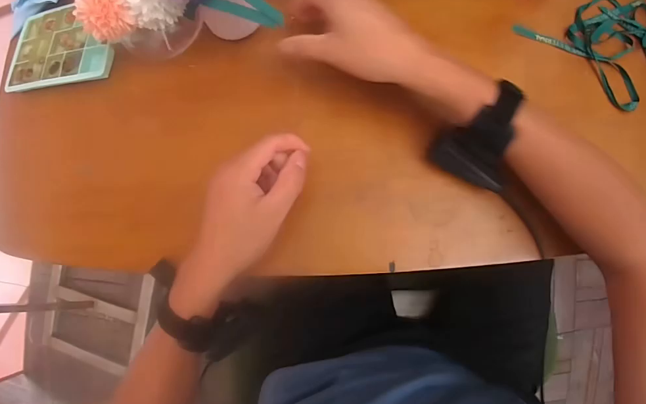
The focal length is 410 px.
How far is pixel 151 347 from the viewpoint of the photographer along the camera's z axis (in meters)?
0.327

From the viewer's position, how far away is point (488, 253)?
1.147ft

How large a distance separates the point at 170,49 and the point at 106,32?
0.091m

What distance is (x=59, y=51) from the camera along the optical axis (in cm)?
40.9

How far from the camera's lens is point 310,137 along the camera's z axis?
0.392 m

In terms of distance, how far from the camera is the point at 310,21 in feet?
1.222

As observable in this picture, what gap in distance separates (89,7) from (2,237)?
323 millimetres

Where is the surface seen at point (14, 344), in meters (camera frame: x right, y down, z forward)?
(-1.122, 0.548, 1.117)

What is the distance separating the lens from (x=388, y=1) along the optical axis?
15.67 inches

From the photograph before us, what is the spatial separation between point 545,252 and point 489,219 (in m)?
0.066

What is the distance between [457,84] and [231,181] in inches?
7.46

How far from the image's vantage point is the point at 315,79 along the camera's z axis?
39.2 cm

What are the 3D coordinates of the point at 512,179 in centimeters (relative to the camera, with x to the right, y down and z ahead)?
(15.9, -1.8, 31.2)

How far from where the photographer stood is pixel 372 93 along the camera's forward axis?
1.261 feet

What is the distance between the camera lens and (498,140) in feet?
0.947

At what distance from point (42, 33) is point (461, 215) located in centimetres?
55.2

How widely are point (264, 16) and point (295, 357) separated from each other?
1.668ft

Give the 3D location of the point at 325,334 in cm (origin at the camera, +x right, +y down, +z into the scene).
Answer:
(0.8, 20.8, 61.9)
